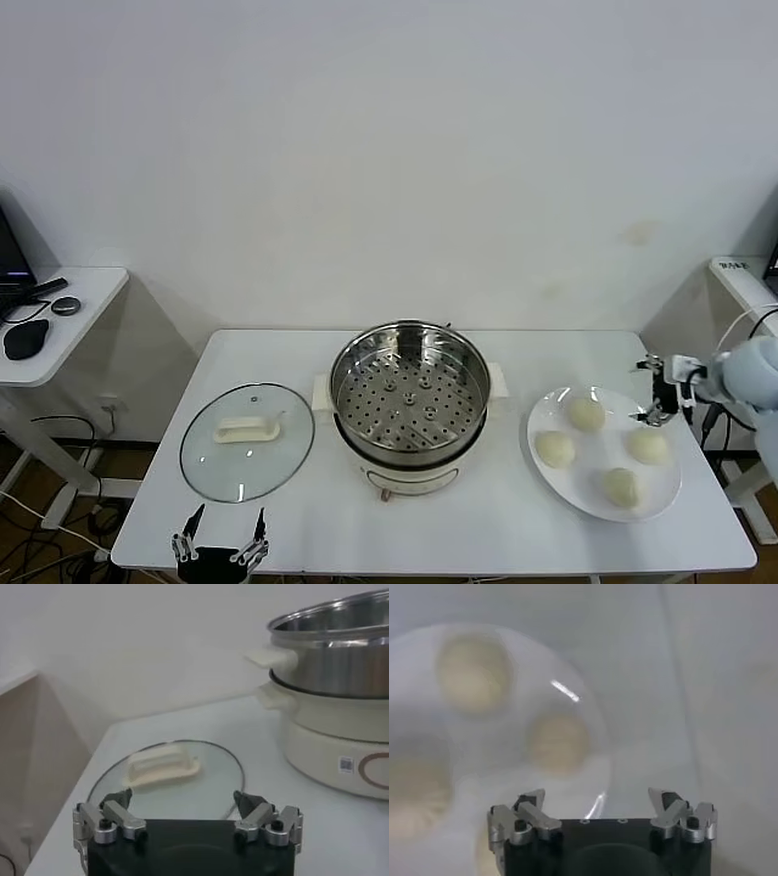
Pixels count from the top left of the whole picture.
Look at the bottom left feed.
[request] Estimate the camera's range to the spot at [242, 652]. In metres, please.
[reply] Roughly 0.704 m from the viewpoint.
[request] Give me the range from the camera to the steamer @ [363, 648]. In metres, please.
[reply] Roughly 0.269 m from the viewpoint.
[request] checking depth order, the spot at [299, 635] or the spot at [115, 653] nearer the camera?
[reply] The spot at [299, 635] is in front.
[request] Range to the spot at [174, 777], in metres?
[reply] About 0.440 m.
